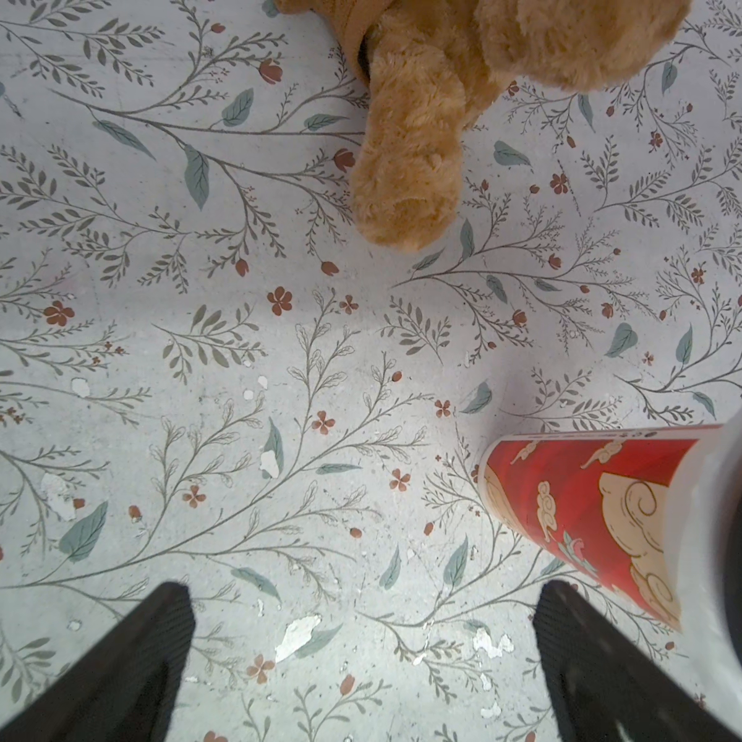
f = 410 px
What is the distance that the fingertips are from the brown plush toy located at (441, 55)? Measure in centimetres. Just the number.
27

